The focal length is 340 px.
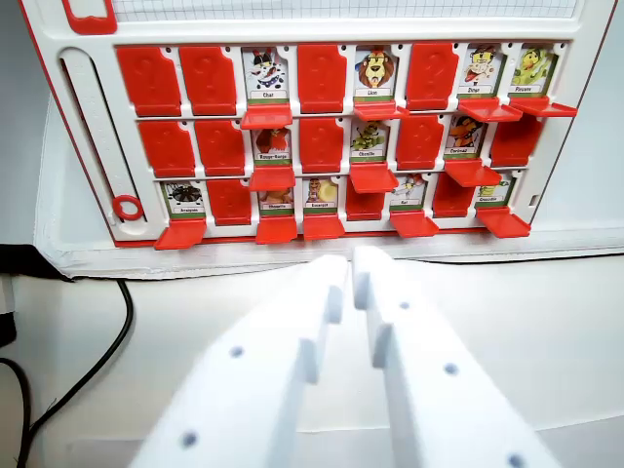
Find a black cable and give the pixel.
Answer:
(114, 348)

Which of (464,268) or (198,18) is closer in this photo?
(198,18)

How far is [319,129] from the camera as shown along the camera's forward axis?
0.214 m

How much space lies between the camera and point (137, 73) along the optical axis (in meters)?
0.190

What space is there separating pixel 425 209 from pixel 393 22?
129mm

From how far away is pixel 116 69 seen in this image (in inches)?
7.40

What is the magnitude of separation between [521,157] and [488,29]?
90 mm

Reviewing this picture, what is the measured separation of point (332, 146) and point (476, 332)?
188 mm

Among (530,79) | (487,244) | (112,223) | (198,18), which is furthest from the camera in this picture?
(487,244)

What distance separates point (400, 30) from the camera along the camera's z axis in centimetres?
18.8

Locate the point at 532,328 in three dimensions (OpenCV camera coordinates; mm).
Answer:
(178, 87, 275)

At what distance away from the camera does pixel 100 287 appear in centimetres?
26.6

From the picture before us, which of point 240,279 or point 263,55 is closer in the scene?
point 263,55

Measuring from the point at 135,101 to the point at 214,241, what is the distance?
10.8 centimetres

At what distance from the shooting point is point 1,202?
8.99 inches

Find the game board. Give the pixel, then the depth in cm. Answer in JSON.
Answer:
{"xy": [320, 142], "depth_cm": 22.0}

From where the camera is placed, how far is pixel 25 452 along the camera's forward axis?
9.26 inches

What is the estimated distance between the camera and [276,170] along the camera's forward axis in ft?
0.741

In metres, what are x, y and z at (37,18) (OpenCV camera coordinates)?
(-0.143, -0.105, 0.171)
